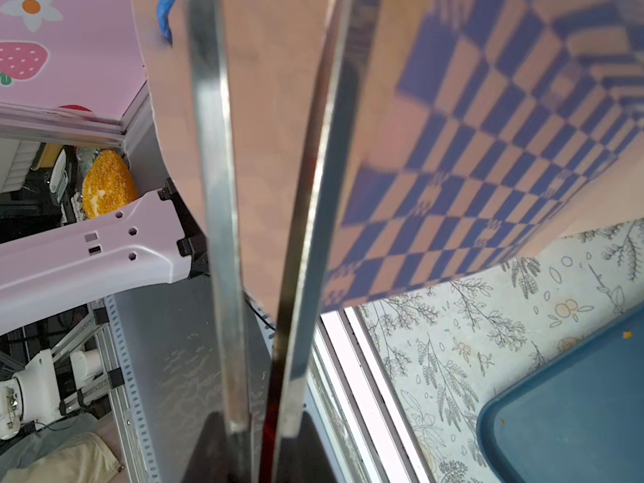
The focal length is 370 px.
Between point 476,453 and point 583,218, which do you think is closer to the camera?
point 583,218

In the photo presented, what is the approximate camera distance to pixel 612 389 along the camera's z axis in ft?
0.950

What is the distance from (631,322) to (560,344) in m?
0.041

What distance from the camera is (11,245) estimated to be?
0.765 ft

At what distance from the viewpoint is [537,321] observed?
0.313 metres

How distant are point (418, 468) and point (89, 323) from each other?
63.9 cm

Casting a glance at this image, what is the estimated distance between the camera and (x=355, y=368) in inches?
15.58

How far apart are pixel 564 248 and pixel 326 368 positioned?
0.761 ft

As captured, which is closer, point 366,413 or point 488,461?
point 488,461

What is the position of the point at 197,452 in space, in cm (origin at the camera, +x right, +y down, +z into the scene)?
(-2.6, 4.1, 7.4)

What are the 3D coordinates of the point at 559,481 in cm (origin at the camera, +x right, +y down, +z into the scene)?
(16.3, 15.9, 30.8)

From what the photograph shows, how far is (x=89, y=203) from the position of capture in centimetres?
56.2

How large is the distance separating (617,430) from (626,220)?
128 mm

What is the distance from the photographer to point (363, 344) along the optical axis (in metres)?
0.389

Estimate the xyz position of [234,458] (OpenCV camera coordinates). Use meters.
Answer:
(-0.017, 0.039, 0.071)

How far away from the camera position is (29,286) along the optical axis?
229 millimetres

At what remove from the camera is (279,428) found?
0.072m

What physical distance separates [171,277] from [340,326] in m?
0.189

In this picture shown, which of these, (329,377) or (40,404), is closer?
(329,377)

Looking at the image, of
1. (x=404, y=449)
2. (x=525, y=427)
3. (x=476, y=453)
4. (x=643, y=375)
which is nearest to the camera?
(x=643, y=375)

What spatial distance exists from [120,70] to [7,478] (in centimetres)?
82.7

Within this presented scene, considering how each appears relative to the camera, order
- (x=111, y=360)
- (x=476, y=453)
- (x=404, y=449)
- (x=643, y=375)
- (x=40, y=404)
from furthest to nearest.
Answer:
(x=40, y=404)
(x=111, y=360)
(x=404, y=449)
(x=476, y=453)
(x=643, y=375)

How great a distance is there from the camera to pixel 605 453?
293mm
